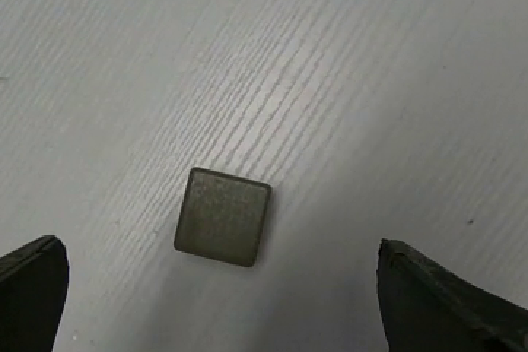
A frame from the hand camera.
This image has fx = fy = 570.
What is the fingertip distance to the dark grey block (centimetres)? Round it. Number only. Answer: 5
